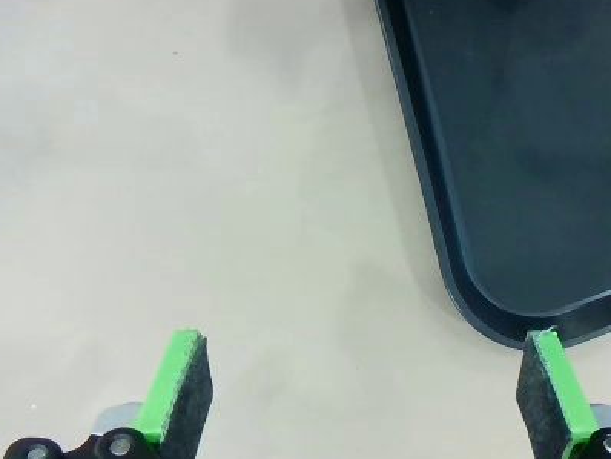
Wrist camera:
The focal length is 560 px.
The depth of point 359,83 is 9.5 inches.
The actual distance between point 516,13 and point 318,51 is close to 3.7 inches.
The z-distance from the camera to point 355,309 is 10.3 inches.
Judging by eye, point 254,223 is 10.0 inches from the camera.
Relative to the camera, point 426,227 sits at a depth of 10.0 inches.
Point 516,13 is at a depth of 9.0 inches.
Measured from the camera, point 318,51 is 9.4 inches away.
